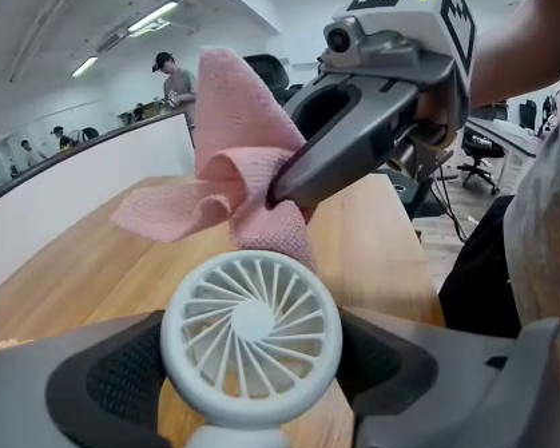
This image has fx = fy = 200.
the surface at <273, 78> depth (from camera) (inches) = 29
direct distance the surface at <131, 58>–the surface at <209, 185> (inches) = 239
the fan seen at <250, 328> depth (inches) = 3
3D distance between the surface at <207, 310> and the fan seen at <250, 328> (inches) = 1
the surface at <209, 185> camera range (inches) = 4
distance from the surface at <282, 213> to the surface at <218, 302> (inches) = 2
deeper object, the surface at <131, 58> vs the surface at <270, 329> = surface at <131, 58>
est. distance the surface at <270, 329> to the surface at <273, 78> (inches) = 37
